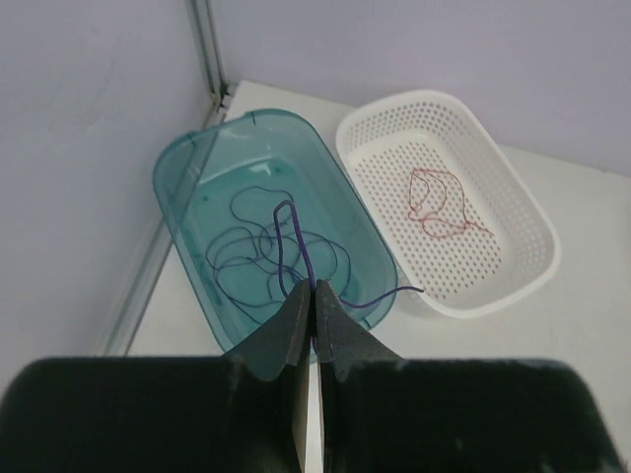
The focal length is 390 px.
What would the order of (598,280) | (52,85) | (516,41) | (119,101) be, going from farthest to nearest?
(598,280)
(516,41)
(119,101)
(52,85)

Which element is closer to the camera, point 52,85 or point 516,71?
point 52,85

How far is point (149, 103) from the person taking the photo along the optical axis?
541 mm

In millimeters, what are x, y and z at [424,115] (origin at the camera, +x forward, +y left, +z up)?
(658, -209, 230)

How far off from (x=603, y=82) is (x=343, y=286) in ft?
1.601

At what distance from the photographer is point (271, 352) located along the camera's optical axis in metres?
0.079

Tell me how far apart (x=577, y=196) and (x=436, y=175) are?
26.7 cm

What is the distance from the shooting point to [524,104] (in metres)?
0.616

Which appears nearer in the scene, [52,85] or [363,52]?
[52,85]

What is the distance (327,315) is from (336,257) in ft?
1.645

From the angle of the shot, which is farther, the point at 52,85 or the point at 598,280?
the point at 598,280

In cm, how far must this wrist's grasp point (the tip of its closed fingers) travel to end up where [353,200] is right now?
42.0

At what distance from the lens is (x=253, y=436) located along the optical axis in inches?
1.59

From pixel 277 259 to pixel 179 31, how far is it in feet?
1.209

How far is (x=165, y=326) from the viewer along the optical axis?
1.837ft

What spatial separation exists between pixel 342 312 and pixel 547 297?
0.627 meters

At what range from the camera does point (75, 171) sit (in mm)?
430

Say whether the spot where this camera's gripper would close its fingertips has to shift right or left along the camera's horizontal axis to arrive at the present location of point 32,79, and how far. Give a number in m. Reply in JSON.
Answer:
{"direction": "left", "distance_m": 0.237}

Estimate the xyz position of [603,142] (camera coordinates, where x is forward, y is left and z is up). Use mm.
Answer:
(642, -519, 184)

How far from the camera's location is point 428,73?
611 millimetres

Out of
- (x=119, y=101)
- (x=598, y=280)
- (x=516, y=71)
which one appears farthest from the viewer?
(x=598, y=280)

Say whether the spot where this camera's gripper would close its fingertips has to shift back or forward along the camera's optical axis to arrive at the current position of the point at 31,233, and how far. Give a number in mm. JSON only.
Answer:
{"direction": "forward", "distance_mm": 241}

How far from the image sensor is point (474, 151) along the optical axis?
0.626 m

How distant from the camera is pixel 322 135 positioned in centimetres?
69.1

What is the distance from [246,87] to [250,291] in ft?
1.295

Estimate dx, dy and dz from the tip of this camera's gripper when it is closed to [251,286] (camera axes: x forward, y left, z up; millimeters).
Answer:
(432, 77, -40)

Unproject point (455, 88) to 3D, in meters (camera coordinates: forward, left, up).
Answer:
(0.621, -0.249, 0.264)
